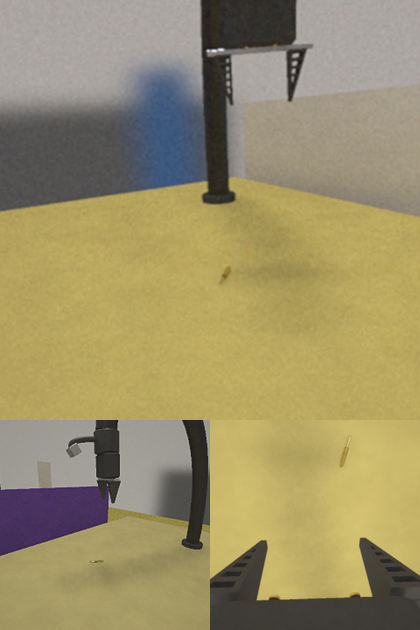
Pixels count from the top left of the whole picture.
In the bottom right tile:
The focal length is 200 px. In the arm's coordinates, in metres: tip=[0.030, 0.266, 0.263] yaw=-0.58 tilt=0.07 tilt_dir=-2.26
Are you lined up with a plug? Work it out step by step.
Plug: pixel (345, 453)
Spot straight below the gripper: (312, 459)
Gap right in the image ~ 0.054 m
Gap up in the image ~ 0.010 m
Image right, in the arm's axes = (cos(yaw), sin(yaw)) = (cos(-0.58), sin(-0.58)) = (0.836, -0.548)
Image up, in the arm's axes = (-sin(yaw), cos(yaw)) = (0.548, 0.836)
Move = gap right * image right + gap up * image up = 0.054 * (0.836, -0.548) + 0.010 * (0.548, 0.836) = (0.051, -0.021) m
New position = tip + move = (0.030, 0.266) + (0.051, -0.021) = (0.081, 0.245) m
Distance to move = sqrt(0.051**2 + (-0.021)**2) = 0.055 m
Lined up (within 0.02 m)? 0.055 >= 0.02, so no
